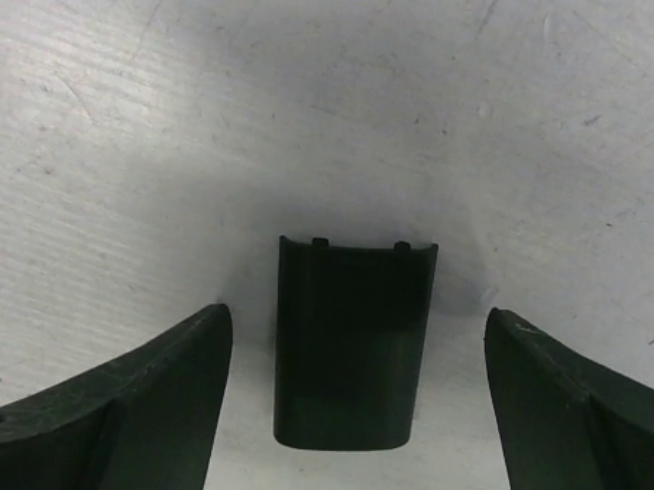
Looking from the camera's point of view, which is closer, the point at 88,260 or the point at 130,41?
the point at 130,41

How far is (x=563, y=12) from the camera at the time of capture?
0.12m

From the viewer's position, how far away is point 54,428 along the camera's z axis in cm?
7.0

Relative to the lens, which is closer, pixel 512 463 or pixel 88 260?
pixel 512 463

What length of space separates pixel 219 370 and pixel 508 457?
0.07 metres

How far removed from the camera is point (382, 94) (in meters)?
0.13

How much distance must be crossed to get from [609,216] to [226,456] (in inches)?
5.13

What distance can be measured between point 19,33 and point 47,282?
0.06 metres

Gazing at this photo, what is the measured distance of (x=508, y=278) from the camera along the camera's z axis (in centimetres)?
14.8

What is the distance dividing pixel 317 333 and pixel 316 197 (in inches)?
1.39

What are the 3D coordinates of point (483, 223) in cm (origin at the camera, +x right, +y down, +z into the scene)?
(4.0, -0.5, 14.1)

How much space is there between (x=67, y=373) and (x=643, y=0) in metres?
0.17

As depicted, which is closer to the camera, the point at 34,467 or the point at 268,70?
the point at 34,467

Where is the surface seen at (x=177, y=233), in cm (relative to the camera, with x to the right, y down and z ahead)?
(-3.6, -0.3, 14.2)

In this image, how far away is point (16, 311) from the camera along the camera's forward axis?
15.1 cm

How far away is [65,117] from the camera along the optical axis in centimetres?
12.9

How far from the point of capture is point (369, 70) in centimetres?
12.4

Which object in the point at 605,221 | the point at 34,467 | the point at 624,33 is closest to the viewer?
the point at 34,467

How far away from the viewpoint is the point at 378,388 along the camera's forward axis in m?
0.15

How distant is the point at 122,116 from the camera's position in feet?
0.42

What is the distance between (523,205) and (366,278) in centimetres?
4.3

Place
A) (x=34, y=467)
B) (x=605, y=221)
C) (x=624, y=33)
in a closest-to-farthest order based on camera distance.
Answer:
1. (x=34, y=467)
2. (x=624, y=33)
3. (x=605, y=221)

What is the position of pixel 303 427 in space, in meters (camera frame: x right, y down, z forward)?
(-0.006, 0.050, 0.158)
